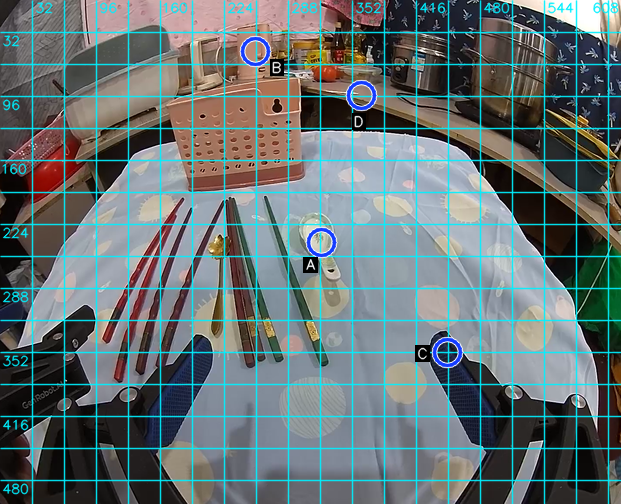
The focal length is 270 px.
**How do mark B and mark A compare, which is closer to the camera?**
Mark A.

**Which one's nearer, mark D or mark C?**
Mark C.

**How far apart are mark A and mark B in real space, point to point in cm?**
96.0 centimeters.

